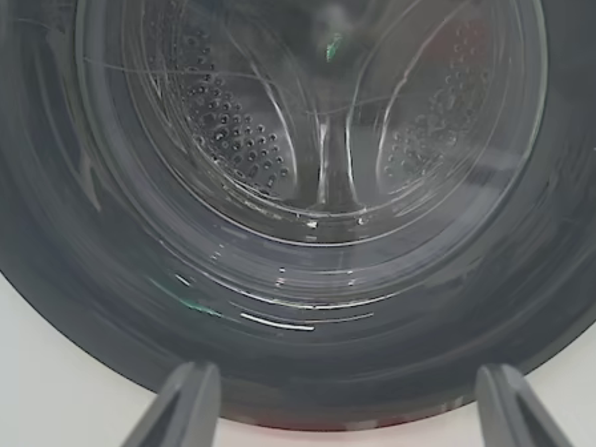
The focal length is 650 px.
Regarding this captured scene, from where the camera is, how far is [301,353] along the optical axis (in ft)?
1.481

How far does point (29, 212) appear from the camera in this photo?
17.44 inches

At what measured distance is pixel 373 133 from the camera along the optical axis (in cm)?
46.5

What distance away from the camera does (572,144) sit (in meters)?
0.398

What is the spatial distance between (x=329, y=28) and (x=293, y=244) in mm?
144

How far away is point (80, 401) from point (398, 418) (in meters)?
0.247

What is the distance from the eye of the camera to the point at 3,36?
411 millimetres

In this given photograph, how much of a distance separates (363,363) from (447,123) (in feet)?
0.564

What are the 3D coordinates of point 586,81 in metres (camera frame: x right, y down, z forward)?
(0.169, -0.083, 0.384)

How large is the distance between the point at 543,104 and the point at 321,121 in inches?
5.91

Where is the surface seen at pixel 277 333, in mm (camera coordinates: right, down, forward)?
(-14, 76, 454)

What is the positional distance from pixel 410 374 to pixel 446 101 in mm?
184

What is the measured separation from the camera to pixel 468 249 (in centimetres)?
44.3

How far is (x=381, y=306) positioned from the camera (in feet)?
1.471

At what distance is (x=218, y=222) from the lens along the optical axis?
1.513 feet

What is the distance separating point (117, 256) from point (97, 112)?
9.3cm

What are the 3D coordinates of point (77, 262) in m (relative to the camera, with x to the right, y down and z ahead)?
(-0.145, 0.027, 0.450)

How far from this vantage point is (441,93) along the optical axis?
439mm
